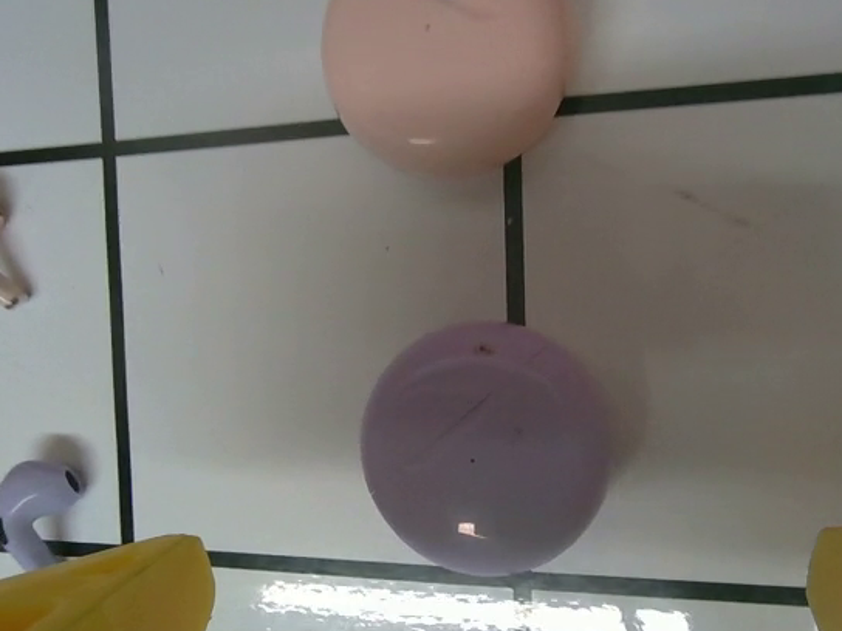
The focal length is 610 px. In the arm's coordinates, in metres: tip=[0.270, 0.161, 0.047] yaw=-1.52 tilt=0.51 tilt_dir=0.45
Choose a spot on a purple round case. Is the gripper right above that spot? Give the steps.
Purple round case: pixel (483, 449)
Where the gripper would land: (530, 525)
Gap right in the picture ≈ -0.008 m
Gap up in the picture ≈ 0.014 m
Picture right, in the arm's axes = (cos(yaw), sin(yaw)) = (cos(-1.52), sin(-1.52)) = (0.051, -0.999)
Picture up, in the arm's axes = (-sin(yaw), cos(yaw)) = (0.999, 0.051)
Move = gap right × picture right + gap up × picture up = -0.008 × (0.051, -0.999) + 0.014 × (0.999, 0.051) = (0.014, 0.009) m
New position = tip + move = (0.270, 0.161) + (0.014, 0.009) = (0.284, 0.170) m
Length of the move = √(0.014² + 0.009²) = 0.017 m
Lined up (within 0.02 m)? 0.017 < 0.02, so yes
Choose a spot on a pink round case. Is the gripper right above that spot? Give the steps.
Pink round case: pixel (444, 62)
Where the gripper would land: (530, 525)
Gap right in the picture ≈ -0.013 m
Gap up in the picture ≈ 0.085 m
Picture right, in the arm's axes = (cos(yaw), sin(yaw)) = (cos(-1.52), sin(-1.52)) = (0.051, -0.999)
Picture up, in the arm's axes = (-sin(yaw), cos(yaw)) = (0.999, 0.051)
Move = gap right × picture right + gap up × picture up = -0.013 × (0.051, -0.999) + 0.085 × (0.999, 0.051) = (0.084, 0.017) m
New position = tip + move = (0.270, 0.161) + (0.084, 0.017) = (0.354, 0.178) m
Length of the move = √(0.084² + 0.017²) = 0.086 m
Lined up (within 0.02 m)? 0.086 ≥ 0.02, so no
